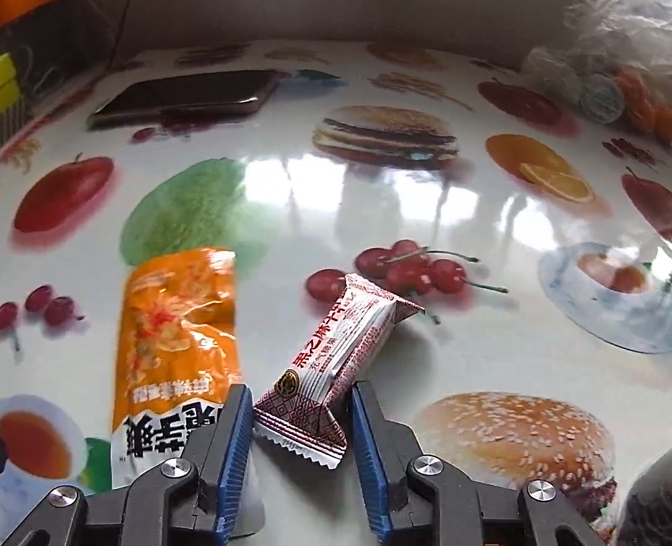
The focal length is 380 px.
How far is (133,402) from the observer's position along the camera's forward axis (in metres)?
0.117

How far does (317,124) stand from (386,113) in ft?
0.173

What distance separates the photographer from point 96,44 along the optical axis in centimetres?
41.3

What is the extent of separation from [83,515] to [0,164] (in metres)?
0.381

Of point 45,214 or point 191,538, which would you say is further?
point 45,214

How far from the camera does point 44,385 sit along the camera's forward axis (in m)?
0.125

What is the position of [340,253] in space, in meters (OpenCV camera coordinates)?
(0.002, -0.009, 0.171)

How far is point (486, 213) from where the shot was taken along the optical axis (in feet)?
0.626

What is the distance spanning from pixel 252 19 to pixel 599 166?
16.61 inches

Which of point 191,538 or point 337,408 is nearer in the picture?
point 191,538

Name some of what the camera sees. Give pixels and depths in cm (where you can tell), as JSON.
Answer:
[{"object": "red-and-white snack bar", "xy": [338, 358], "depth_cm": 11.6}, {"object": "plastic bag", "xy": [632, 61]}, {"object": "table", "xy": [360, 197], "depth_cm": 19.6}, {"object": "orange snack pouch", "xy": [174, 345], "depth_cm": 13.1}, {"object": "phone", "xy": [187, 98], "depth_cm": 27.0}]

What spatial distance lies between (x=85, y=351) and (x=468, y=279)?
0.172 metres

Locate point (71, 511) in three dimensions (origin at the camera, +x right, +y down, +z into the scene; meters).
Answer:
(-0.050, 0.046, 0.049)

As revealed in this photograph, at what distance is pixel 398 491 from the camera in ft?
0.223

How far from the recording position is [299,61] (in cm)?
33.8

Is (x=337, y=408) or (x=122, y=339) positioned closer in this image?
(x=337, y=408)

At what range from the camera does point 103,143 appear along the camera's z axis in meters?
0.251

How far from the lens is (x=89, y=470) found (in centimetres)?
10.5
